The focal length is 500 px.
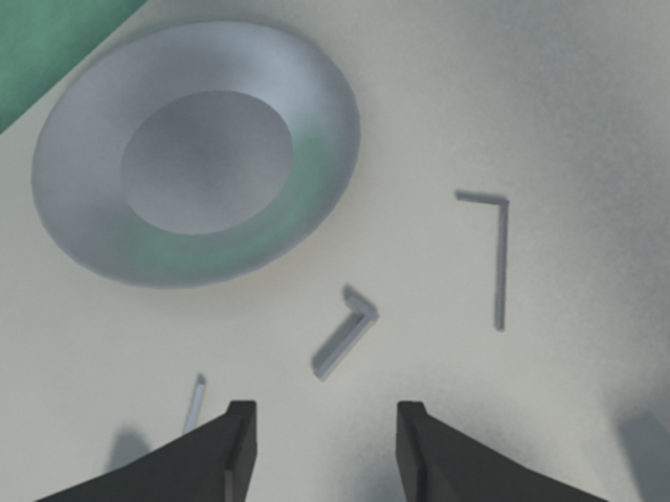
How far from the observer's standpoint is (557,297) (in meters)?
0.226

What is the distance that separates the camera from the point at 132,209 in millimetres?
255

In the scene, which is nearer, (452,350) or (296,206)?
(452,350)

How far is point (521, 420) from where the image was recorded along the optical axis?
8.04 inches

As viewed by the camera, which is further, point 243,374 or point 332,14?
point 332,14

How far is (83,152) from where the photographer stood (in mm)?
263

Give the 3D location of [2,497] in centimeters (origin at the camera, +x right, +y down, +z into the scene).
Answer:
(-13.6, 10.1, 20.4)

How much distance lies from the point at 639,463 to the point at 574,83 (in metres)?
0.197

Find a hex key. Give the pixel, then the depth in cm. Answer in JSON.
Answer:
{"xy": [349, 338], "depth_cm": 21.8}

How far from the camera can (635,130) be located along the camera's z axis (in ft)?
0.860

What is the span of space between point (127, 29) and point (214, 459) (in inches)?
12.34

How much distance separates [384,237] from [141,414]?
13.6 cm

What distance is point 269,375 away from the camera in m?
0.219

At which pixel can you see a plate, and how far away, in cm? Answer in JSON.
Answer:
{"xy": [196, 154], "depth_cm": 26.8}

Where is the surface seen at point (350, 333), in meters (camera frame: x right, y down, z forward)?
(0.007, 0.036, 0.219)

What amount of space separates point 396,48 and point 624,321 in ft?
0.638

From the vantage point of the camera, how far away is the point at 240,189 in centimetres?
25.7

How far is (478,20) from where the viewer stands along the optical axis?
0.304 meters

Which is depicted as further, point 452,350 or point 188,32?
point 188,32
